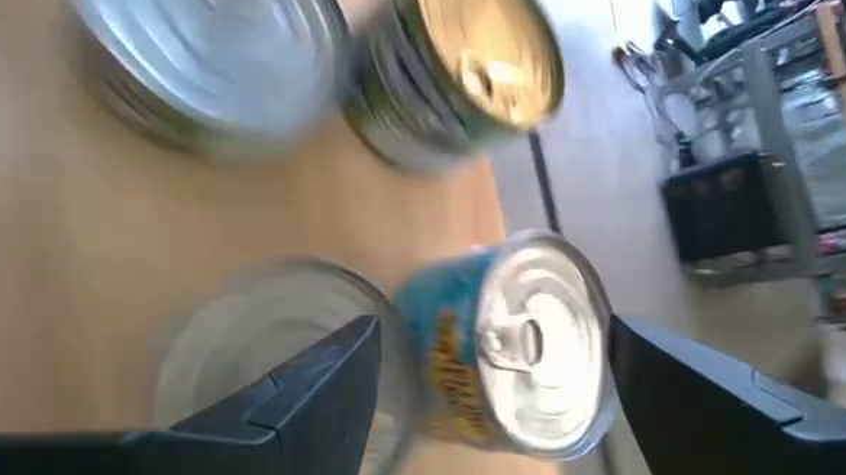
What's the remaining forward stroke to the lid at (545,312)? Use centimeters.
6.3
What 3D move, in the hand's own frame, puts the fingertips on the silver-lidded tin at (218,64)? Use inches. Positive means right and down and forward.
-3.7, -2.4, 3.1
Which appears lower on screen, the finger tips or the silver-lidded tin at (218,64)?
the finger tips
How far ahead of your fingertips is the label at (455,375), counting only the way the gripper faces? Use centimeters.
4.1
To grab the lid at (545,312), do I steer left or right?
right
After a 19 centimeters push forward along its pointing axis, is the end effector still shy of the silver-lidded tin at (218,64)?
no
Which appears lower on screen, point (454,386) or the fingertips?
point (454,386)
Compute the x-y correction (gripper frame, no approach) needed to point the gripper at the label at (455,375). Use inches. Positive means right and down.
-0.4, 1.6
